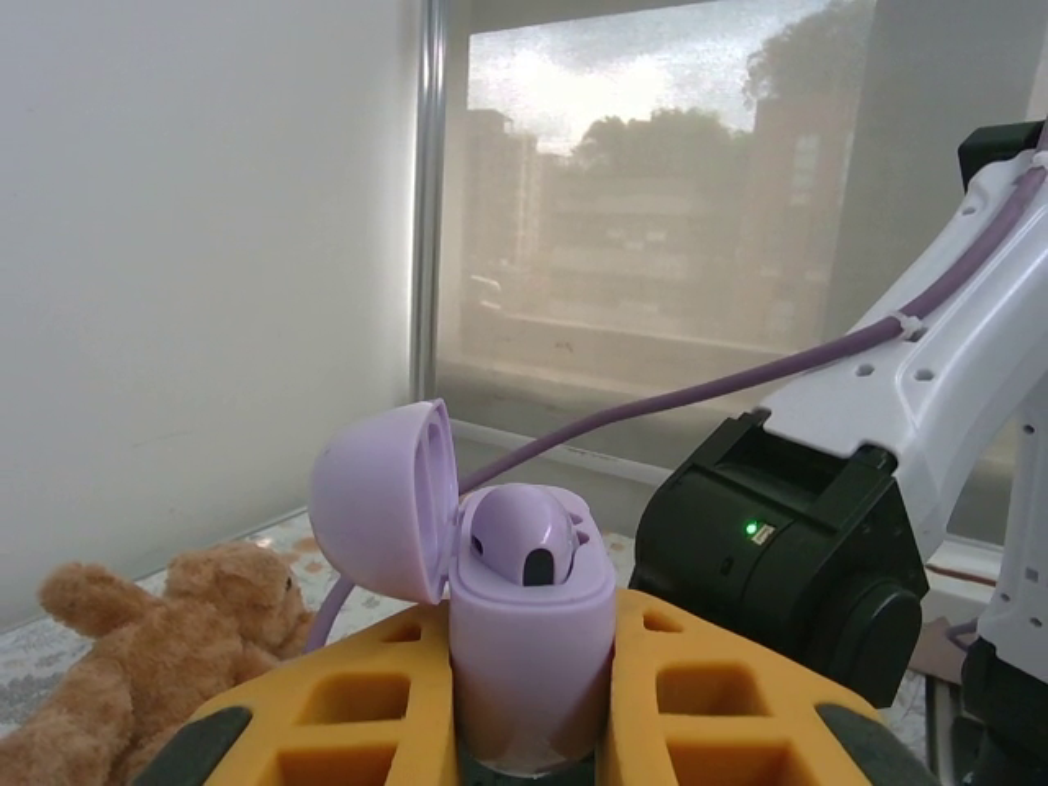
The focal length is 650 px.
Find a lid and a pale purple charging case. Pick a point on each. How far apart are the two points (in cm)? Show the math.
Lid: pixel (382, 500), depth ≈ 7.3 cm
Pale purple charging case: pixel (524, 647), depth ≈ 6.8 cm
Offset across the image ≈ 2.2 cm
Depth offset = 7.3 − 6.8 = 0.5 cm
Distance = √(offset across the image² + depth offset²) = √(2.2² + 0.5²) = 2.3 cm
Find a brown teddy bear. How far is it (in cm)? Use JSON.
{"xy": [156, 629], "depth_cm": 45.1}
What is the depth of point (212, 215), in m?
0.728
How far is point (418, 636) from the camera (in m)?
0.081
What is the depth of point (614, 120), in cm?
87.0
